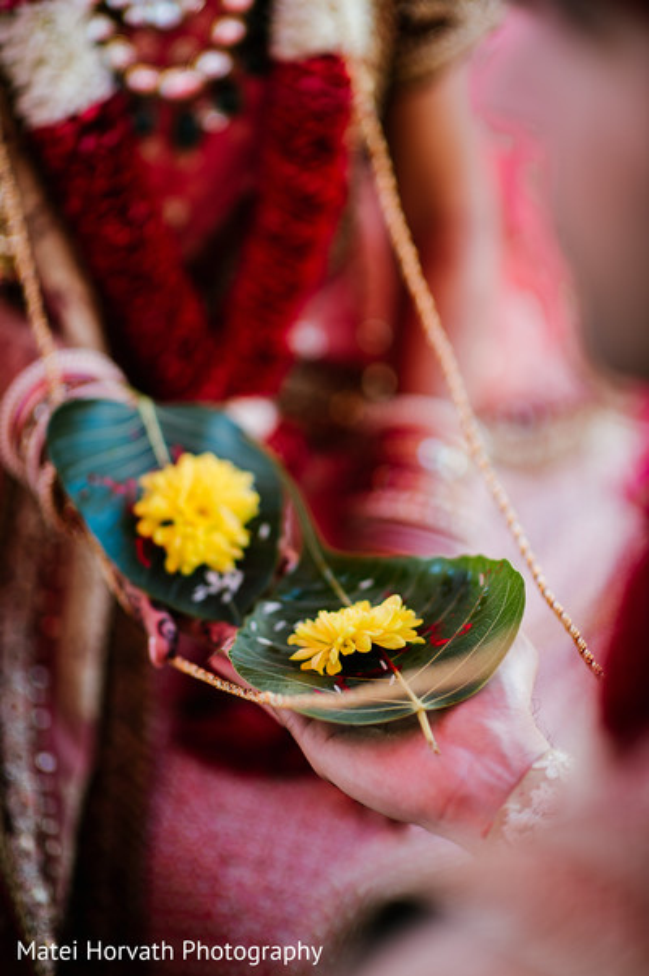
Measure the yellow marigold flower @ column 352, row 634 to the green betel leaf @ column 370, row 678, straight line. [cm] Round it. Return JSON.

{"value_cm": 2}

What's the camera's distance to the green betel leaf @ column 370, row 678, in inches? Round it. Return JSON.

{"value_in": 21}

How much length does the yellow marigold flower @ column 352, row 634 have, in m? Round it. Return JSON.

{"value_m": 0.06}

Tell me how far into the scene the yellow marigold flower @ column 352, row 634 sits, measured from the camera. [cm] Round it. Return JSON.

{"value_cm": 54}

